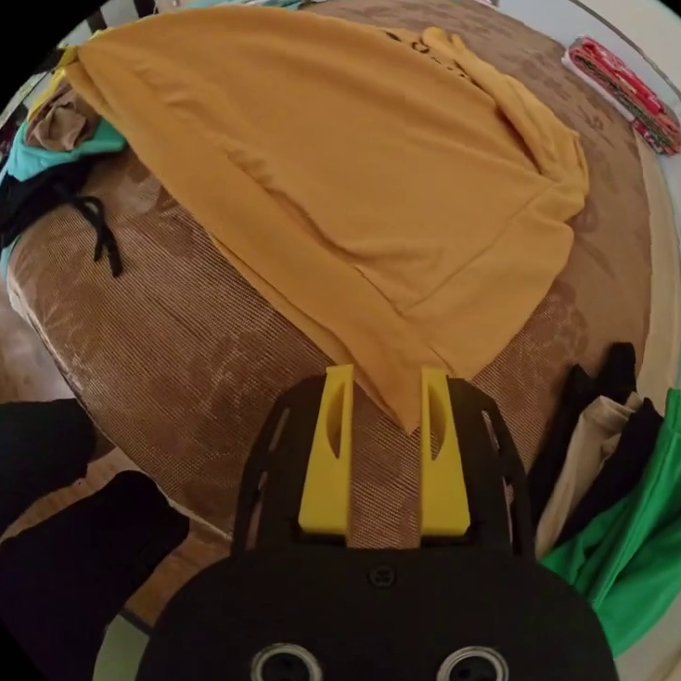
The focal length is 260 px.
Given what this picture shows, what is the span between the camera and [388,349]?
0.695 feet

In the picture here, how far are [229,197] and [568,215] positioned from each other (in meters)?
0.41

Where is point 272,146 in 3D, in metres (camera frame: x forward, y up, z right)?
(0.237, 0.206, -0.078)

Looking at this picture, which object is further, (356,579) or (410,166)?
(410,166)

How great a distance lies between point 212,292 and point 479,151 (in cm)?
34.2

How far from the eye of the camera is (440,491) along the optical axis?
0.06 metres

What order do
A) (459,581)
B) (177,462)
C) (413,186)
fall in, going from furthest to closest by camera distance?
(413,186)
(177,462)
(459,581)

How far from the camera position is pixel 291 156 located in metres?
0.24

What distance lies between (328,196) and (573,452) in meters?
0.36

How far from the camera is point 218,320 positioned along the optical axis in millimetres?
216

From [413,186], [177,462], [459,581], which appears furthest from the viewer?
[413,186]

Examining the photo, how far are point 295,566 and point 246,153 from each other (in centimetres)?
32.1

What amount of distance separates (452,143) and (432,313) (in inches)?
9.06

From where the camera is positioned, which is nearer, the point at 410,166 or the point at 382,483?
the point at 382,483

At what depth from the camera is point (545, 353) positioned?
220mm

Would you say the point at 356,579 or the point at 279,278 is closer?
the point at 356,579

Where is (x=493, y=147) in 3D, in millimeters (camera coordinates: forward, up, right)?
(258, 265, 188)

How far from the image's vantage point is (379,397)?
0.21 meters

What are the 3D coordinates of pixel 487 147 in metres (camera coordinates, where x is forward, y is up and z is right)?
(0.257, 0.260, 0.178)

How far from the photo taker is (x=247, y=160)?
23.2 centimetres

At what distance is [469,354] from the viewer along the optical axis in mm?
215

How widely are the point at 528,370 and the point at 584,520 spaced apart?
17.6 centimetres

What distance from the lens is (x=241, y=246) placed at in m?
0.22
